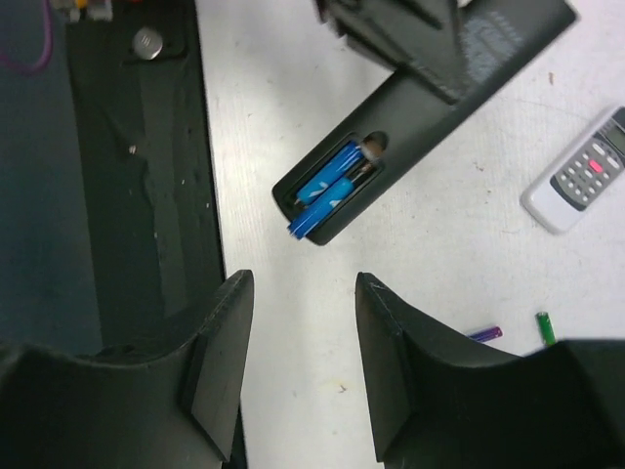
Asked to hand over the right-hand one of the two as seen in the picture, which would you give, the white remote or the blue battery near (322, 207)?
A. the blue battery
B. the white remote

B

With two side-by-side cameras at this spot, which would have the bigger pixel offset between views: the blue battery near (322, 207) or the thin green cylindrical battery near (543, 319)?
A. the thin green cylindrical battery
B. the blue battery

B

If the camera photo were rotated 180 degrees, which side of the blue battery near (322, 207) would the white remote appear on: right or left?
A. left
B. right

A

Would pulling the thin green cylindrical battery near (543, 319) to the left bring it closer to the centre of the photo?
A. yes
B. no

A

